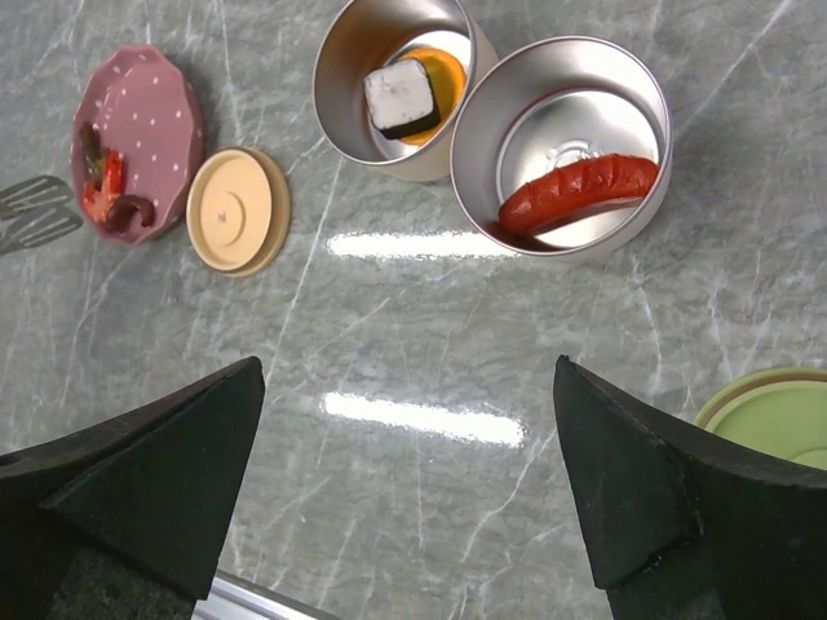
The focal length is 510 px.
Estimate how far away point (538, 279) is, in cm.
33.6
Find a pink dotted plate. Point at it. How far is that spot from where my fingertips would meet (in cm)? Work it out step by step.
Where the fingertips would meet: at (404, 370), depth ≈ 14.9 cm
Pink dotted plate: at (138, 100), depth ≈ 50.8 cm
Ahead = object depth - fingertip depth = 50.8 - 14.9 = 35.9 cm
Right of the fingertips ≈ -28.1 cm
Down from the fingertips ≈ -22.8 cm
Distance = √(ahead² + right² + down²) = √(35.9² + (-28.1)² + (-22.8)²) = 51.0 cm
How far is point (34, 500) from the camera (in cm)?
6.4
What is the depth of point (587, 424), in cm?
11.8
